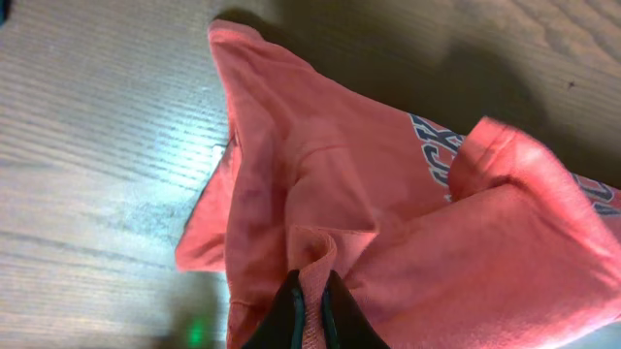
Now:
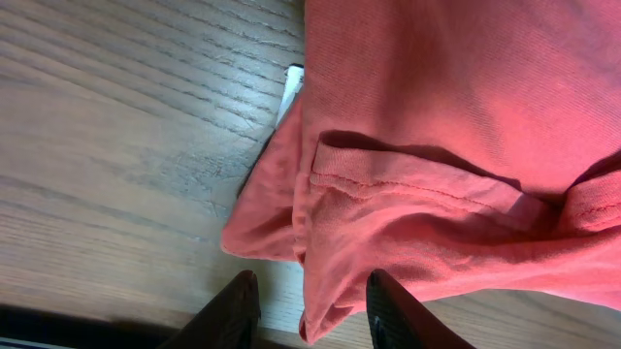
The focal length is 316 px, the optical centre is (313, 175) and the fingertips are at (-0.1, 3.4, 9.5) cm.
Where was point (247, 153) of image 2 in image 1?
[191, 199]
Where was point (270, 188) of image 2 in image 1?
[206, 220]
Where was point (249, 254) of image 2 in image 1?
[194, 267]
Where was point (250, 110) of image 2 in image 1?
[192, 172]
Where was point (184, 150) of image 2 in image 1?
[149, 201]
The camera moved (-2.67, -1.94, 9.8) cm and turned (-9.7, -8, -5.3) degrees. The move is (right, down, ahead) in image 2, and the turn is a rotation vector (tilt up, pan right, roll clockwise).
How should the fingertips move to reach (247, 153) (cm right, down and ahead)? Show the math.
Same point in image 1: (191, 199)
Lens distortion: small
Corrected for the turn = (191, 199) rotated by (9.7, 8, 5.3) degrees = (240, 137)
Disparity in y = 137 - 153 = -16 px
Pixels from centre = 137 - 175 = -38 px
Depth = (focal length * move down - pixels from centre * move ahead) / disparity = (316 * (-1.94) - (-38) * 9.8) / (-16) = (-613.04 - (-372.4)) / (-16) = -240.64 / (-16) = 15.0 cm
Right of the camera = (x - centre x) * depth / focal length = (247 - 313) * 15.0 / 316 = -3.1 cm
Down from the camera = (y - centre y) * depth / focal length = (153 - 175) * 15.0 / 316 = -1.0 cm
Offset = (right, down, depth) - fingertips = (-3.1, -1.0, 15.0) - (-0.1, 3.4, 9.5) = (-3.0, -4.4, 5.5) cm
Between the fingers? no
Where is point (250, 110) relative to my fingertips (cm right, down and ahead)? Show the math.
Same point in image 1: (192, 172)
Lens distortion: small
Corrected for the turn = (192, 172) rotated by (9.7, 8, 5.3) degrees = (242, 110)
Disparity in x = 242 - 250 = -8 px, too small to triangulate
Depth by eye ~ 14.6 cm
Right of the camera = (x - centre x) * depth / focal length = (250 - 313) * 14.6 / 316 = -2.9 cm
Down from the camera = (y - centre y) * depth / focal length = (110 - 175) * 14.6 / 316 = -3.0 cm
Offset = (right, down, depth) - fingertips = (-2.9, -3.0, 14.6) - (-0.1, 3.4, 9.5) = (-2.8, -6.4, 5.1) cm
Between the fingers? no
